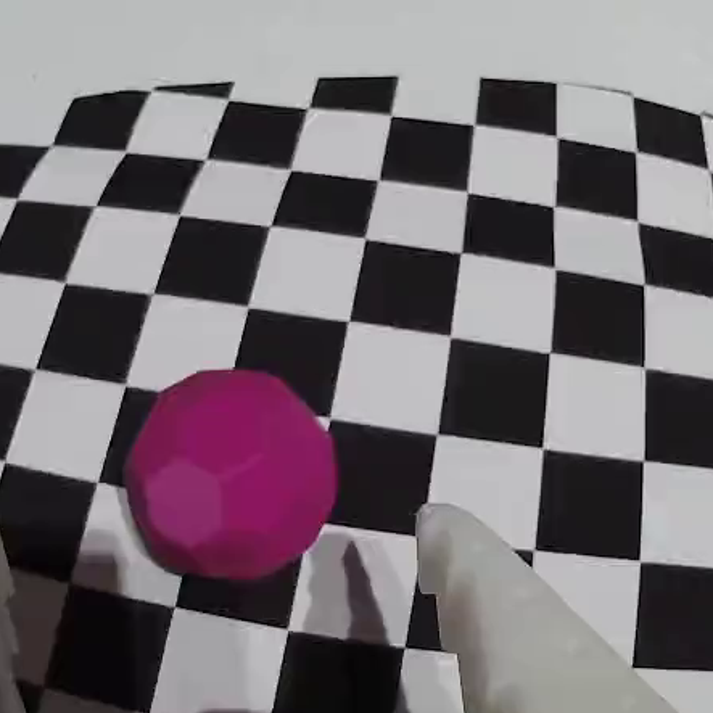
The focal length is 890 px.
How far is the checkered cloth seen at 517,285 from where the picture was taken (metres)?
0.177 metres
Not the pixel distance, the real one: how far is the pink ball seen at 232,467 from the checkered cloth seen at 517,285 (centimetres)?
7.9 centimetres
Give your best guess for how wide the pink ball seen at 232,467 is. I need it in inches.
1.3 inches
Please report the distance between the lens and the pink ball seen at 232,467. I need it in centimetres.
12.6 centimetres
